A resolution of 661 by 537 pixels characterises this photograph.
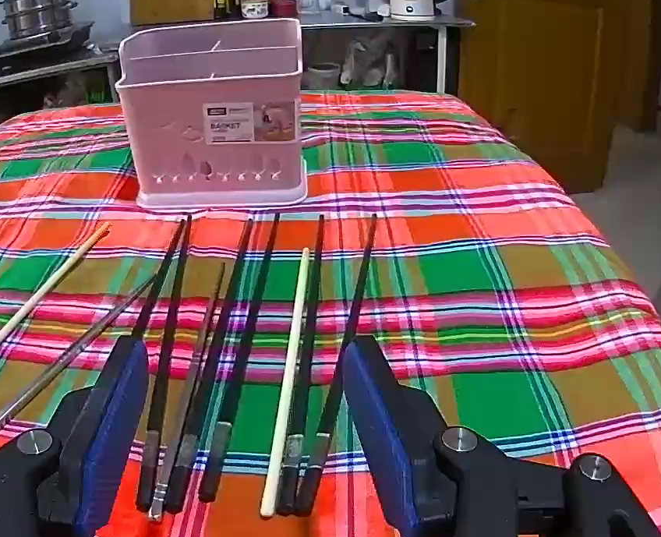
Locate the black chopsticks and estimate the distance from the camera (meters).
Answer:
(245, 341), 0.257 meters

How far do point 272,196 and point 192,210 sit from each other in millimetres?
67

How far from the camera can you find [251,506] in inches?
7.04

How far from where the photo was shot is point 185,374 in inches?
9.30

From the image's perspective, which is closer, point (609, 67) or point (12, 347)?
point (12, 347)

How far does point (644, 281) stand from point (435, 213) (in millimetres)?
1512

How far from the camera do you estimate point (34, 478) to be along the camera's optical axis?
0.202 feet

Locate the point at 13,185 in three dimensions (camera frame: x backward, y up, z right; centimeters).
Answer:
(-41.3, 8.2, -32.5)

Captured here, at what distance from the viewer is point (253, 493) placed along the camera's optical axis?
184 mm

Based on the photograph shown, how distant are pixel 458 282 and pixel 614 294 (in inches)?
4.36

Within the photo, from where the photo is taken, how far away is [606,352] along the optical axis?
24.1 centimetres

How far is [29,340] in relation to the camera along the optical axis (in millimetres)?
247

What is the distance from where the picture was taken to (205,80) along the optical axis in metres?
0.323

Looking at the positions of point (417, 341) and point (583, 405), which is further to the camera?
point (417, 341)

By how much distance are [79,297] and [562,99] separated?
190.8cm

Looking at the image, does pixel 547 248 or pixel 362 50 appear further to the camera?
pixel 362 50

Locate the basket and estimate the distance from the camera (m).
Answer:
(215, 117), 0.343 m

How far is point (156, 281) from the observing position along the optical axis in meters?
0.298

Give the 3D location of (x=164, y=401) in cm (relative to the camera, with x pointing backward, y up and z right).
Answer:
(-22.2, -6.8, -8.0)
